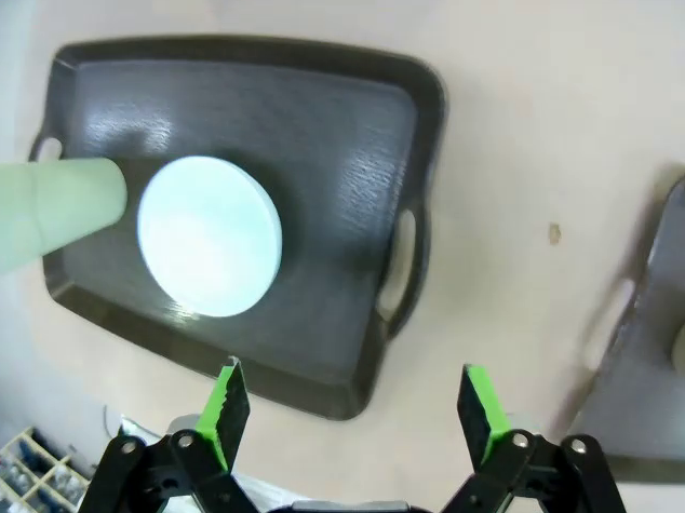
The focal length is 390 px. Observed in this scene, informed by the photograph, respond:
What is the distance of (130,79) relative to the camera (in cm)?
30.0

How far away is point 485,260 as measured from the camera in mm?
278

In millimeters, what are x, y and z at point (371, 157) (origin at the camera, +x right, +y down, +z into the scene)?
(20, -71, 274)

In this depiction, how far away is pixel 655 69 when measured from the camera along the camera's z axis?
0.203m

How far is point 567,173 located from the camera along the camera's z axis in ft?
0.806

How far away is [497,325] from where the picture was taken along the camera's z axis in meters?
0.288

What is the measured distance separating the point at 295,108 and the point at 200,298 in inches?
6.18

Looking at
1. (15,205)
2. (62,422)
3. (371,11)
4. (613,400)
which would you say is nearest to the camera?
(15,205)

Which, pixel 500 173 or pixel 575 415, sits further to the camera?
pixel 575 415

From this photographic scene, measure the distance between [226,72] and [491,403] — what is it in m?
0.292

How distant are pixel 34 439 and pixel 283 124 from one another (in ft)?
11.920

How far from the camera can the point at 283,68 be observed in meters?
0.270

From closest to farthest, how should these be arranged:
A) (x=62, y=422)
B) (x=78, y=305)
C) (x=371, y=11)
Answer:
(x=371, y=11)
(x=78, y=305)
(x=62, y=422)

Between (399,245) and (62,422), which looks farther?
(62,422)

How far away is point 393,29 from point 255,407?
0.359 m

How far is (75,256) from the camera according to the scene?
372mm

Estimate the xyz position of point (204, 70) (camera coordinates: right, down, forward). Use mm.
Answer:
(-113, -152, 283)

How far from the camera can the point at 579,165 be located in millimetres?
242

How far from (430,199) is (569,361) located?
0.184 meters

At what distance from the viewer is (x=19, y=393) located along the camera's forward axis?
2.113 meters

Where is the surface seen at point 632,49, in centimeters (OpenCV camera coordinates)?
(21.6, -15.7, 20.5)

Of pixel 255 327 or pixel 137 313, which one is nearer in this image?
pixel 255 327

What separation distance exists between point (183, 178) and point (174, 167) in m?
0.011
